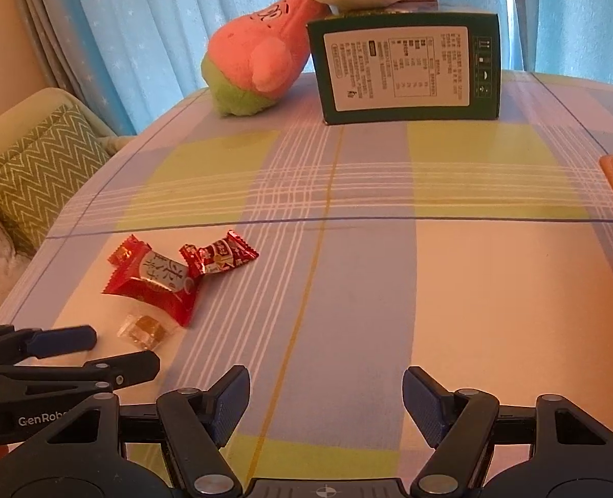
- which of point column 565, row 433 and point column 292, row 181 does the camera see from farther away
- point column 292, row 181
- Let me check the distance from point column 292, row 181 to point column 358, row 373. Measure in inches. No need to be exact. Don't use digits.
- eight inches
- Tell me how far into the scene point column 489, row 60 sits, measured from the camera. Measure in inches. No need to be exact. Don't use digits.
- fourteen inches
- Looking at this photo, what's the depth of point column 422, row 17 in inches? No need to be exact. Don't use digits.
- thirteen inches
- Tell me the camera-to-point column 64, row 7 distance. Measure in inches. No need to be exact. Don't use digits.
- thirty-seven inches
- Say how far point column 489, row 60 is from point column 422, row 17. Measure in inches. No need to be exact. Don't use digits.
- three inches
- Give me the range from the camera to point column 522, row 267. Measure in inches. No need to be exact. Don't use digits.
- nine inches
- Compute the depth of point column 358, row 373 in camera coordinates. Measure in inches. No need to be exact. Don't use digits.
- eight inches
